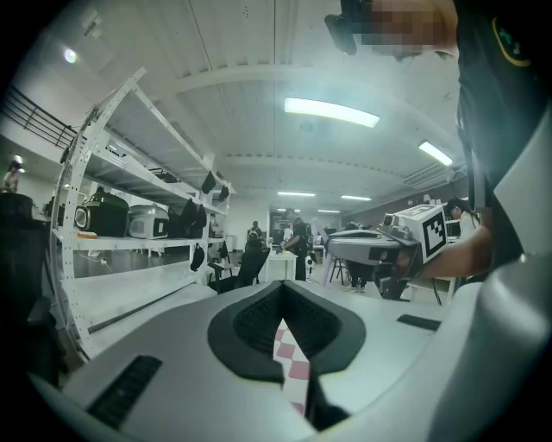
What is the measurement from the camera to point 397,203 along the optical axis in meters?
3.837

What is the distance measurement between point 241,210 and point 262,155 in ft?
9.390

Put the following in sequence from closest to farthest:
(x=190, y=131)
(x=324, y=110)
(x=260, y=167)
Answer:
(x=324, y=110)
(x=190, y=131)
(x=260, y=167)

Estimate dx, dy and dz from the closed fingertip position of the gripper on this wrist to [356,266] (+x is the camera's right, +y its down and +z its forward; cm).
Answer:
(11.9, 2.2, 7.4)

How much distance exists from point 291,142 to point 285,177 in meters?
1.514

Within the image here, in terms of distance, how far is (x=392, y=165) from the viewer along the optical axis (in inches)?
98.40

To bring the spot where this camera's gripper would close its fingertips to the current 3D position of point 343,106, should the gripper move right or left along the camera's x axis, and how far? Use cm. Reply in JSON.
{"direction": "right", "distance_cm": 72.2}

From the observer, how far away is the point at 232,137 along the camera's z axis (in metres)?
2.158

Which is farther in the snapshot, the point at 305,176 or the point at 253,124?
the point at 305,176

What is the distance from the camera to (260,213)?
17.152ft

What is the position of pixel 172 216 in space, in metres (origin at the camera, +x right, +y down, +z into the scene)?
(-1.027, -0.030, 1.065)

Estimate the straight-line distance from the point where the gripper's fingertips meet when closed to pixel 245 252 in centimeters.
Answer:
128.0

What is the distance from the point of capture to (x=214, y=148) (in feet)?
7.442

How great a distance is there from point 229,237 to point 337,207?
185.60 inches

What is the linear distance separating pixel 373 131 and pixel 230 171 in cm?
343.6

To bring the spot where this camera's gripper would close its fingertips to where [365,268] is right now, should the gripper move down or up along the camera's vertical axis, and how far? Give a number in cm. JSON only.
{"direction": "down", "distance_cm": 2.5}

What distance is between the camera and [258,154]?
2.705m

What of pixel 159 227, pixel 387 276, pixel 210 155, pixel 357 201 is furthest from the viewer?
pixel 357 201

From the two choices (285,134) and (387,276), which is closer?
(387,276)

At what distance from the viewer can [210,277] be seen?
2261 millimetres

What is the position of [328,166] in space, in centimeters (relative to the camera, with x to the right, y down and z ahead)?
(121.5, -128.1, 289.1)

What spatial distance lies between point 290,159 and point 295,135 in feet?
2.547

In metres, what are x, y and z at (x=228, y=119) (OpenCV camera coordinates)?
(-0.793, -1.602, 1.714)

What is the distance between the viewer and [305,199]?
16.934 ft

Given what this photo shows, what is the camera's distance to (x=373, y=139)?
72.71 inches

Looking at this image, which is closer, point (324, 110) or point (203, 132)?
point (324, 110)

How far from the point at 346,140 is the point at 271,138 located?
55.20 inches
